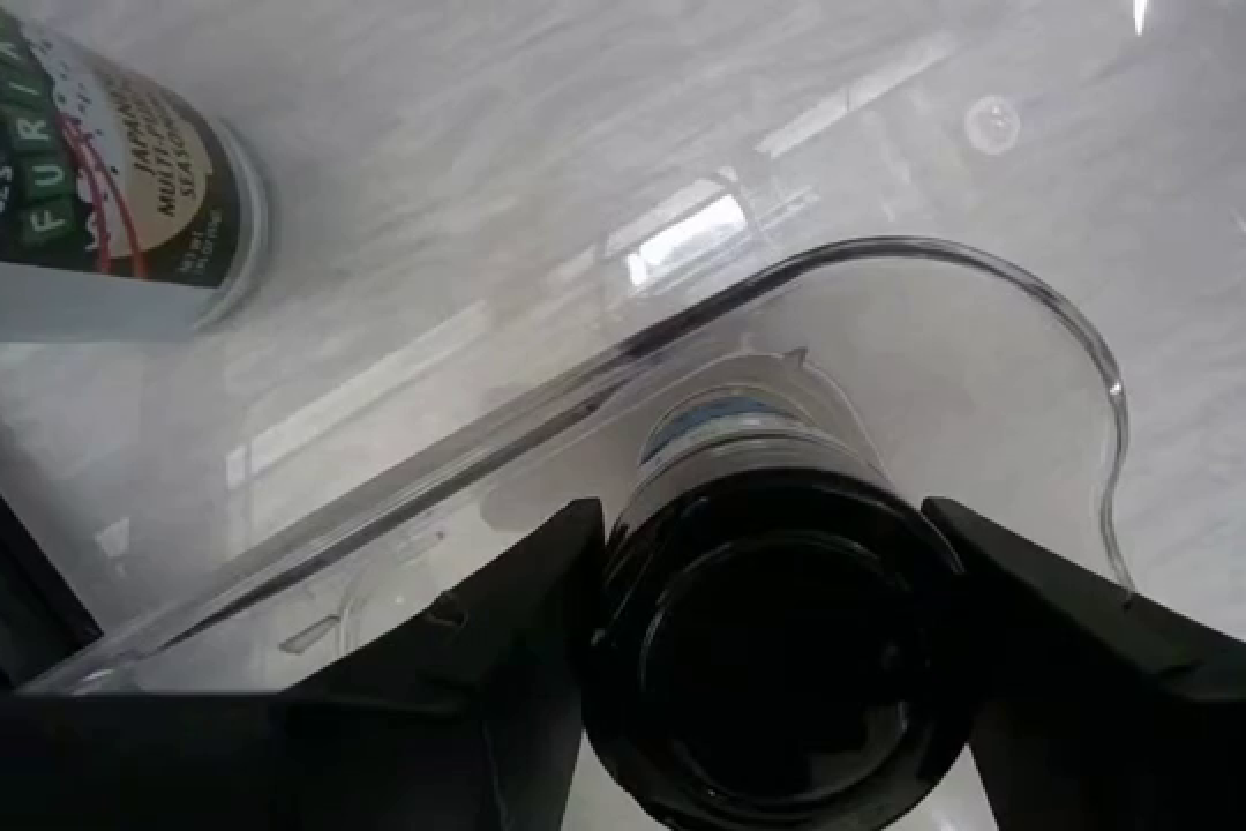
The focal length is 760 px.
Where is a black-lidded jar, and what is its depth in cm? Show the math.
Position in the image: (781, 714)
Edge pixels: (598, 607), (967, 607)
Size in the image = 967 − 598 = 369 px
True size ≈ 3.9 cm
Depth = focal length × true size ÷ size in the image = 760 × 3.9 ÷ 369 = 8.0 cm
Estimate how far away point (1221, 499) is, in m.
0.202
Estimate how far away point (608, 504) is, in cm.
19.2
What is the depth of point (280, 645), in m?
0.192
